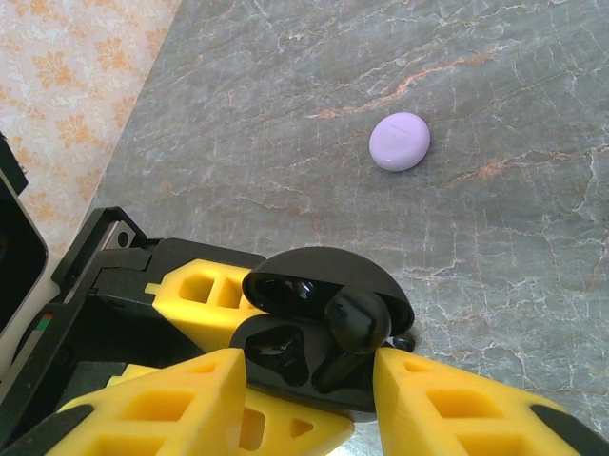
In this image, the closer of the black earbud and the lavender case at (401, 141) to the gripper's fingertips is the black earbud.
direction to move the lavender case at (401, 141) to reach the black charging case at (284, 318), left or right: left
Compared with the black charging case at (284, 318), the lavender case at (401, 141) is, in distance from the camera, farther.
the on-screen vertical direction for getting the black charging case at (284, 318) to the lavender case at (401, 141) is up
